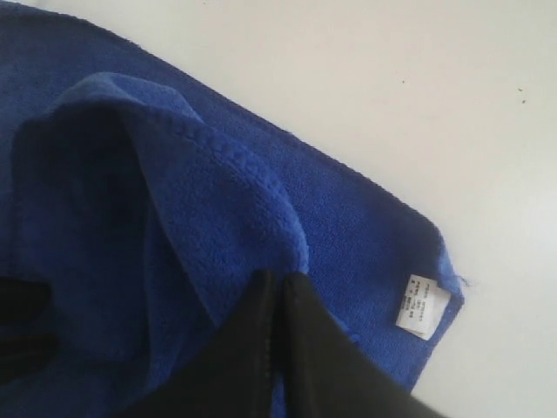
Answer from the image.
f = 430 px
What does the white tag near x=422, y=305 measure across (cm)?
2.1 cm
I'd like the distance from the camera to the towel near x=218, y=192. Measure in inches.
5.1 in
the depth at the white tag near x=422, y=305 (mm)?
205 mm
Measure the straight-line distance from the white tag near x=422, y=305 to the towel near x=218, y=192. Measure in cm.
12.7 cm
